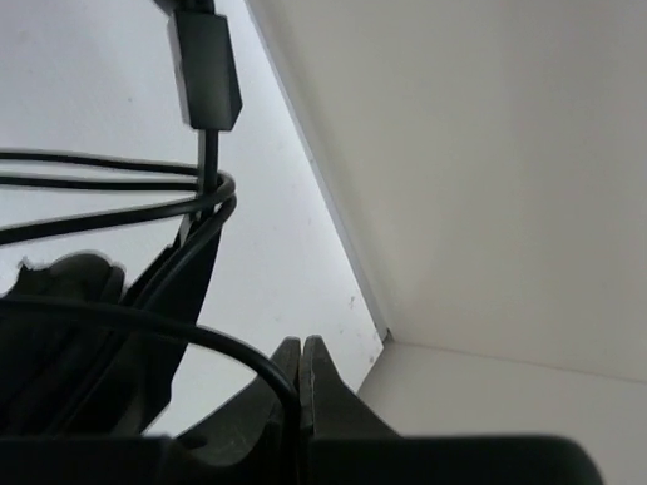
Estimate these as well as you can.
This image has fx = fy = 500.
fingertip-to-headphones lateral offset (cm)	5 left
